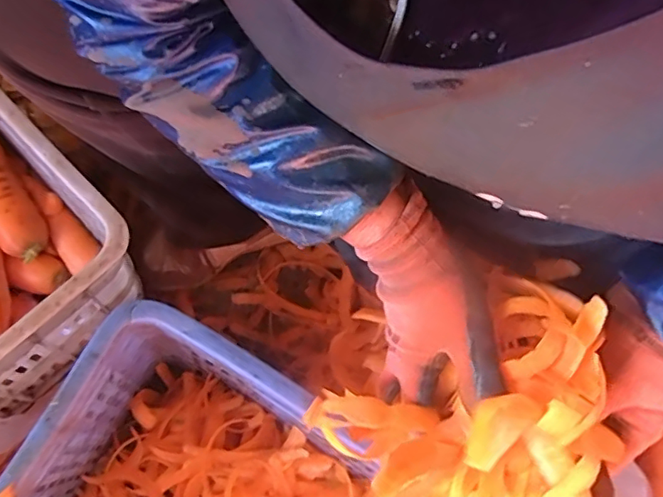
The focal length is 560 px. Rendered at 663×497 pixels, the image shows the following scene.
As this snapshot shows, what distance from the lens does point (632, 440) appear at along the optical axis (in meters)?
0.362

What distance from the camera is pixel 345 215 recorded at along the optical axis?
1.043ft

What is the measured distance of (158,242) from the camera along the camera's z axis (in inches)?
28.54

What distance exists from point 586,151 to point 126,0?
0.656 feet

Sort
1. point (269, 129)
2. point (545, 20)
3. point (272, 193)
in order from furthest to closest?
point (272, 193), point (269, 129), point (545, 20)

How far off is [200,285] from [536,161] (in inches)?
23.20

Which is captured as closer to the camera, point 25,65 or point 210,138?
point 210,138

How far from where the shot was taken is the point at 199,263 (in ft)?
2.340

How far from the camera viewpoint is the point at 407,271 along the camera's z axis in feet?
1.093

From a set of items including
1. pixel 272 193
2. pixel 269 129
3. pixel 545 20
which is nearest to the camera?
pixel 545 20

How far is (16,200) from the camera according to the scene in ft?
1.910

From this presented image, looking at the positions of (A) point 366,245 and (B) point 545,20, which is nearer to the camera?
(B) point 545,20

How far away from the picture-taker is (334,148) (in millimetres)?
310

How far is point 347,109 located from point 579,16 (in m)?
0.078

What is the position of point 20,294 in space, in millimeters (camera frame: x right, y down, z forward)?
(-359, 54, 603)

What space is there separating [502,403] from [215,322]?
492 millimetres

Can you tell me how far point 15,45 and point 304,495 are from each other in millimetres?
479

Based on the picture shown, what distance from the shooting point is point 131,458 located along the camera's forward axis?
24.36 inches

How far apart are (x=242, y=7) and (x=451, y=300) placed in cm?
20.2

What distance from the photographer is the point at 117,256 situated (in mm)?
463

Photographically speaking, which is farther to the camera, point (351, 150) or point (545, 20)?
point (351, 150)

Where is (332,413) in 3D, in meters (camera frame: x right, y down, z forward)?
(0.000, 0.102, 0.347)

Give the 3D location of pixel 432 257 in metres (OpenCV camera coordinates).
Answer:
(0.056, 0.005, 0.332)
